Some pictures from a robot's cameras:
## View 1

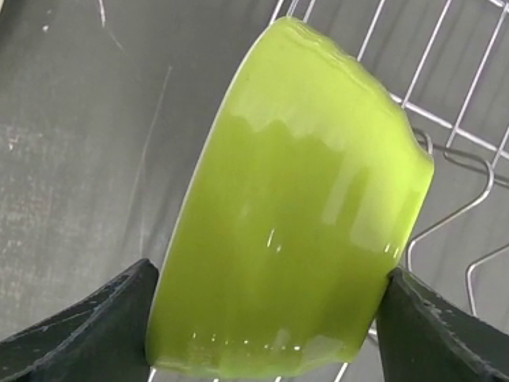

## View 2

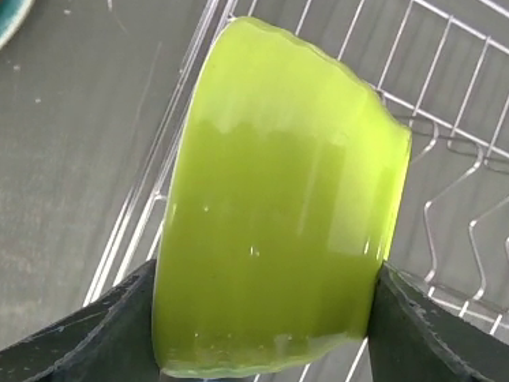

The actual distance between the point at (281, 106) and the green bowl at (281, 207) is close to 0.023m.
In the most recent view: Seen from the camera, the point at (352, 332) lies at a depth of 0.133m.
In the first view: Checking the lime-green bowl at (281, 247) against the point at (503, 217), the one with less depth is the lime-green bowl at (281, 247).
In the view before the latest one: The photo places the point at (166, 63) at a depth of 0.241m.
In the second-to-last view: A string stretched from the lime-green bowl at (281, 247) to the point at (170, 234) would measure 0.148m.
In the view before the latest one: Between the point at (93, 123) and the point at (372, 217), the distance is 0.157m.
